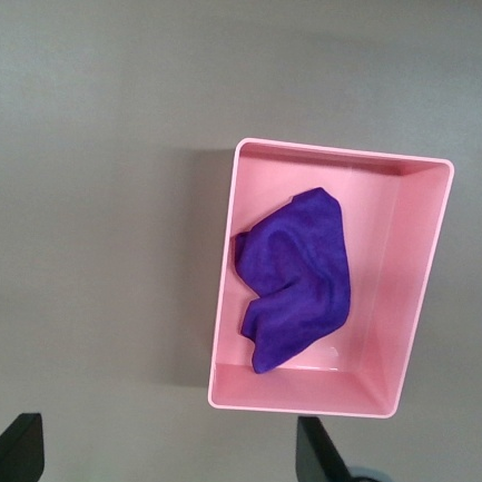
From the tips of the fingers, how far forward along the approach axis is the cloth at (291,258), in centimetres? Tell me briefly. 39.1 cm ahead.
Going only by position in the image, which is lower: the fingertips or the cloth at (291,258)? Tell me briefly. In the image, the fingertips appear lower than the cloth at (291,258).
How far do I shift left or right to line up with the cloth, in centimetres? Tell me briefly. Best guess: 12.7 cm to the right.
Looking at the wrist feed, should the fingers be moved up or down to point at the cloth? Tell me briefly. Go up to aim at the cloth.
